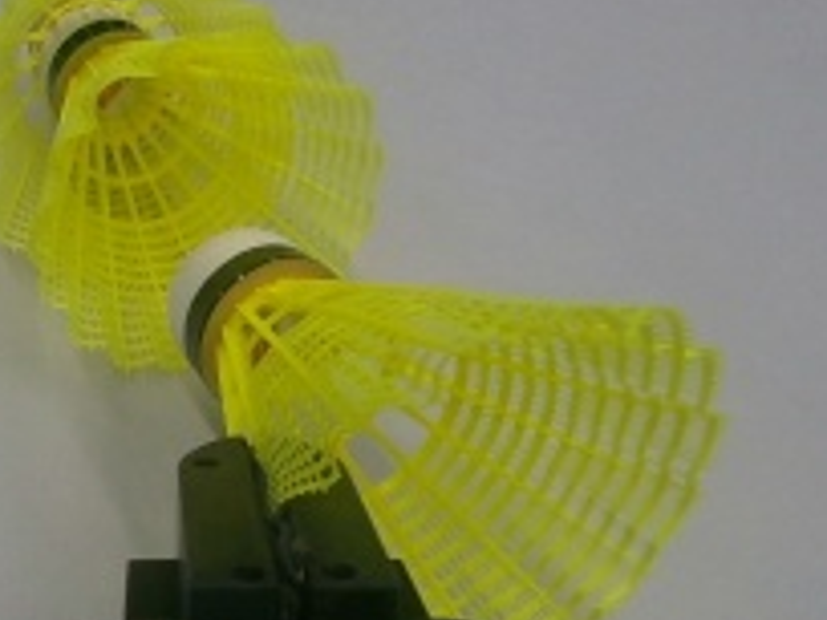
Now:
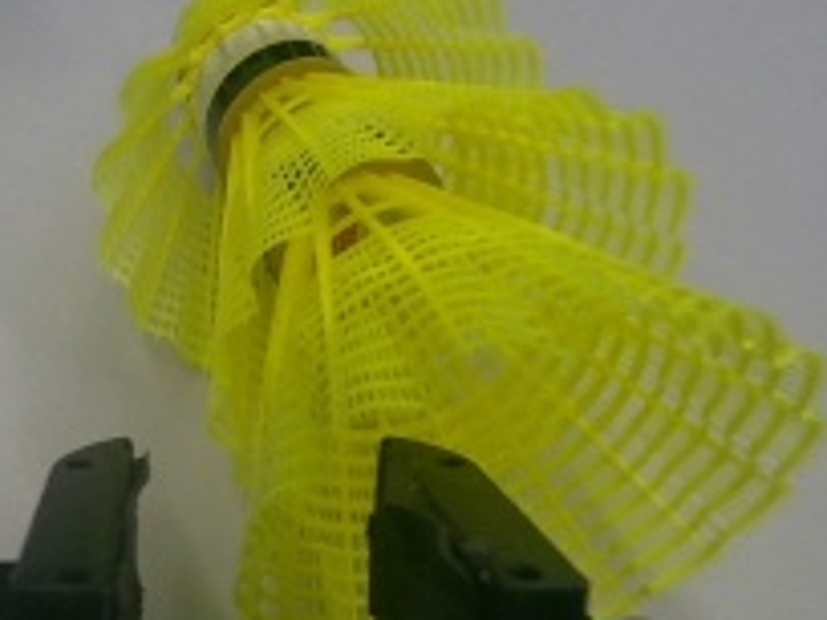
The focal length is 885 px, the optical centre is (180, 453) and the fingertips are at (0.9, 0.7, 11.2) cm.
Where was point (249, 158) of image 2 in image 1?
[76, 108]
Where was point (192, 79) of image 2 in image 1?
[37, 54]
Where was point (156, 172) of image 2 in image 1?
[7, 123]
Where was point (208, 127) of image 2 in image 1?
[48, 90]
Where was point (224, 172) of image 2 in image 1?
[58, 120]
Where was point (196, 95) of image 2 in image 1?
[39, 65]
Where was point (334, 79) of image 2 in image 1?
[140, 43]
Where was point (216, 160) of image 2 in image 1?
[55, 115]
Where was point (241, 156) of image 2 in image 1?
[70, 108]
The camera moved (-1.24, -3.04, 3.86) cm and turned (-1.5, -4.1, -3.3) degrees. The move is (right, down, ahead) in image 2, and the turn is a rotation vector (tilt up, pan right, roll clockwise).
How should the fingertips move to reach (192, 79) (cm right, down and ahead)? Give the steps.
In image 1: (37, 54)
Lens distortion: small
With the camera's turn undone = (37, 54) rotated by (1.5, 4.1, 3.3) degrees = (124, 23)
Shift in x = 124 - 192 = -68 px
Pixels from centre = 124 - 180 = -56 px
Depth = (focal length * move right - pixels from centre * move ahead) / shift = (885 * (-1.24) - (-56) * 3.86) / (-68) = (-1097.4 - (-216.16)) / (-68) = -881.24 / (-68) = 13.0 cm
Right of the camera = (x - centre x) * depth / focal length = (192 - 180) * 13.0 / 885 = 0.2 cm
Down from the camera = (y - centre y) * depth / focal length = (79 - 453) * 13.0 / 885 = -5.5 cm
From the fingertips = (right, down, depth) - fingertips = (0.2, -5.5, 13.0) - (0.9, 0.7, 11.2) = (-0.7, -6.2, 1.8) cm
If I closed now, would that point be between the fingertips? no
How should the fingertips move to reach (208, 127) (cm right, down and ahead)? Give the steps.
In image 1: (48, 90)
Lens distortion: small
With the camera's turn undone = (48, 90) rotated by (1.5, 4.1, 3.3) degrees = (133, 60)
Shift in x = 133 - 208 = -75 px
Pixels from centre = 133 - 180 = -47 px
Depth = (focal length * move right - pixels from centre * move ahead) / shift = (885 * (-1.24) - (-47) * 3.86) / (-75) = (-1097.4 - (-181.42)) / (-75) = -915.98 / (-75) = 12.2 cm
Right of the camera = (x - centre x) * depth / focal length = (208 - 180) * 12.2 / 885 = 0.4 cm
Down from the camera = (y - centre y) * depth / focal length = (127 - 453) * 12.2 / 885 = -4.5 cm
From the fingertips = (right, down, depth) - fingertips = (0.4, -4.5, 12.2) - (0.9, 0.7, 11.2) = (-0.5, -5.2, 1.0) cm
If I closed now, would that point be between the fingertips? no
